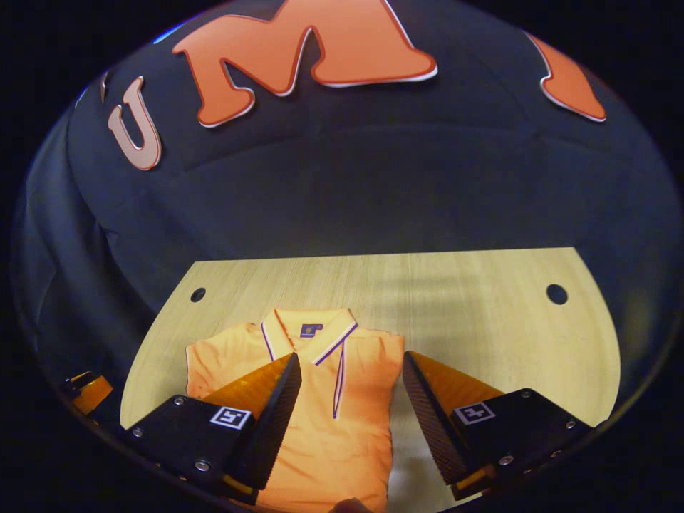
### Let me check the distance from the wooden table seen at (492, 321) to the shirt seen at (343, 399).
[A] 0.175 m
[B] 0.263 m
B

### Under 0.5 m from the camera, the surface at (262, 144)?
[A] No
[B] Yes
B

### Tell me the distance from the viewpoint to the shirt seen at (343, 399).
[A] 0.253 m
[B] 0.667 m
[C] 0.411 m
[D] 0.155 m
A

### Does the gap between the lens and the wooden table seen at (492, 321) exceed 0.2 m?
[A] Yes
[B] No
A

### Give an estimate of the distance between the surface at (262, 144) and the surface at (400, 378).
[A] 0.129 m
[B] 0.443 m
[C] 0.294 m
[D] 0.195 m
B

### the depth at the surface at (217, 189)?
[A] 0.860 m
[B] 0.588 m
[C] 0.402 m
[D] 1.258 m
C

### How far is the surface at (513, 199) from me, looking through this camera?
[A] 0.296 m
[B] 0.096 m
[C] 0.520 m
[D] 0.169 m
A

